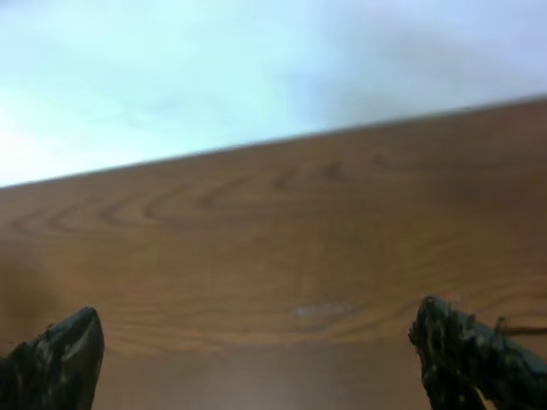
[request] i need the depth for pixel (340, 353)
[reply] About 0.51 meters
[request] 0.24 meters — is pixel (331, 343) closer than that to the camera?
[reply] No
